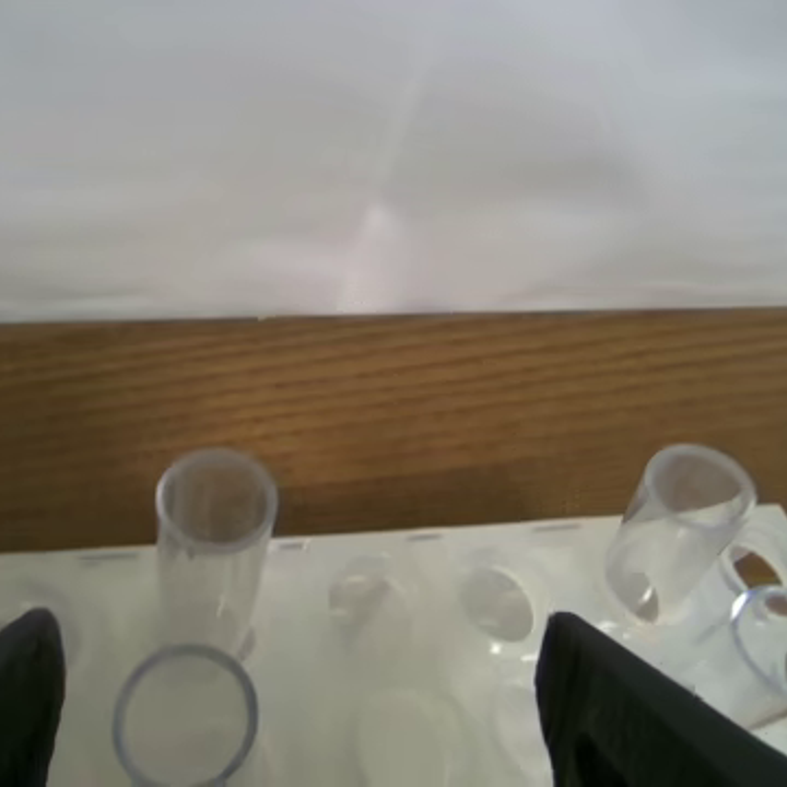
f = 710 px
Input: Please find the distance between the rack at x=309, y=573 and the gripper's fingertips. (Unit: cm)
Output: 3.9
